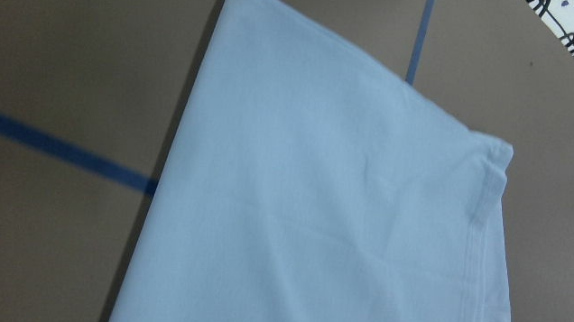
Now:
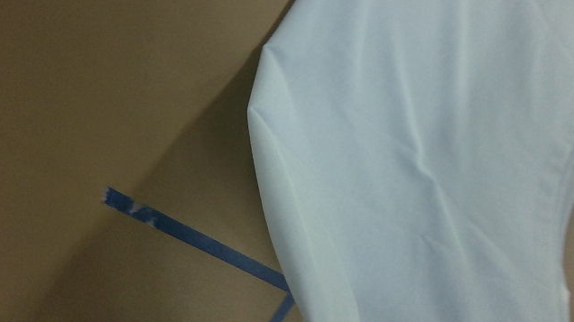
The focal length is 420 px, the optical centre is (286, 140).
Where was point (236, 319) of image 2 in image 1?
out of view
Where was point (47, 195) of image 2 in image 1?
out of view
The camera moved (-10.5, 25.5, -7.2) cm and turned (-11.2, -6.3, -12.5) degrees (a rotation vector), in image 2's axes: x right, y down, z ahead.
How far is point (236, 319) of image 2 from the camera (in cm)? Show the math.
Same point in image 1: out of view, so can't triangulate
Estimated depth ≈ 31.4 cm
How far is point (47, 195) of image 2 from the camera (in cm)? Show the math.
Same point in image 1: out of view, so can't triangulate
Estimated depth ≈ 24.9 cm
